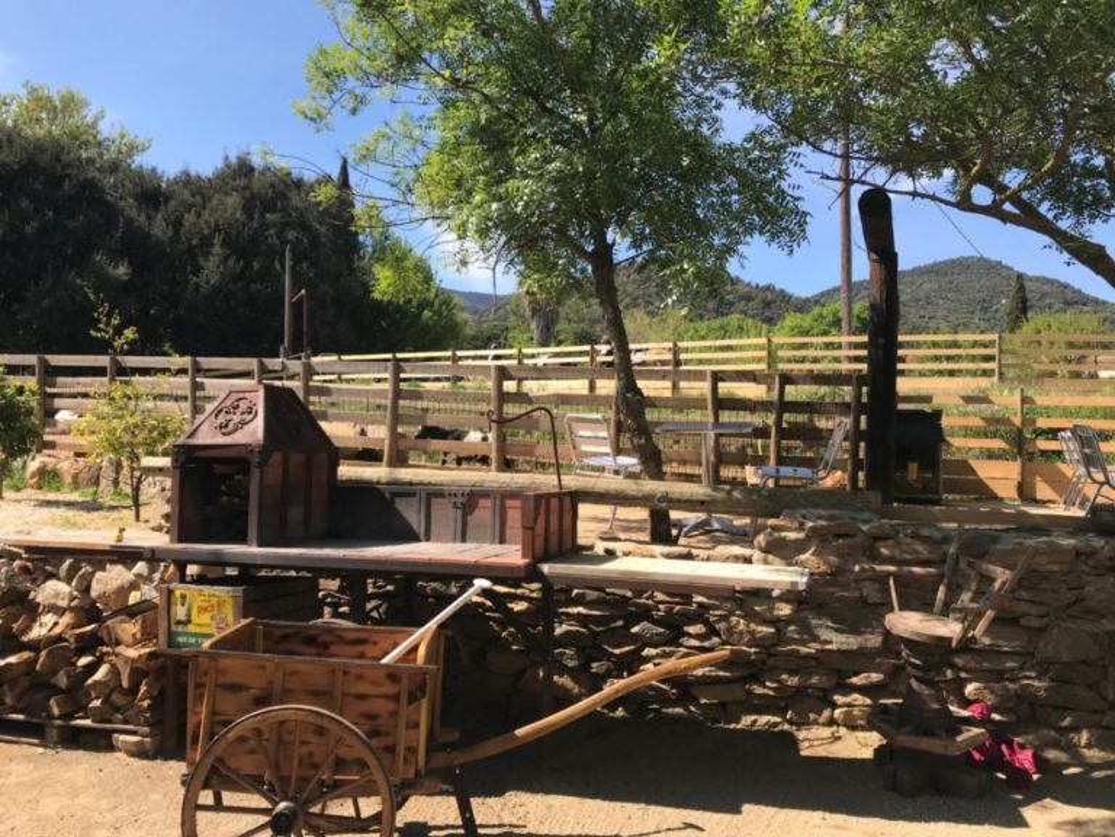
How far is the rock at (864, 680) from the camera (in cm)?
516.0
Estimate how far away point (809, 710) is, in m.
5.250
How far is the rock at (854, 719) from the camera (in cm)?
516.0
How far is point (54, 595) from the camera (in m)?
5.469
